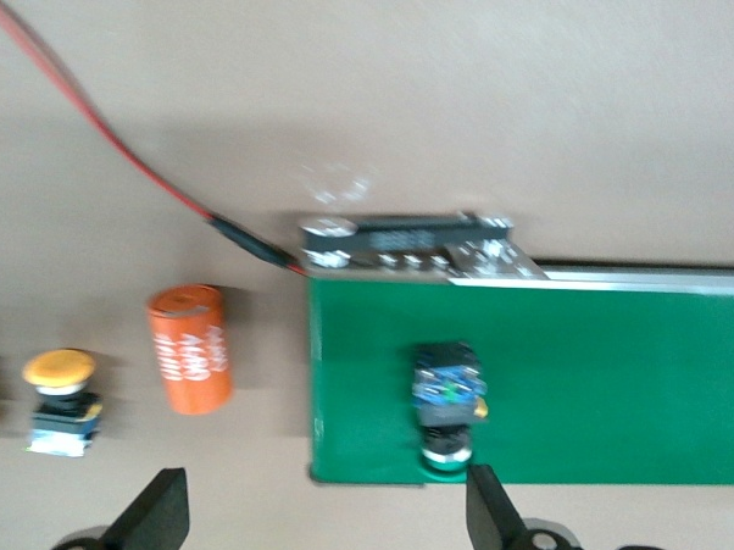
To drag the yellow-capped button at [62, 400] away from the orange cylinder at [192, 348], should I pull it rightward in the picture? no
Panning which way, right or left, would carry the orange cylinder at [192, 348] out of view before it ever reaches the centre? right
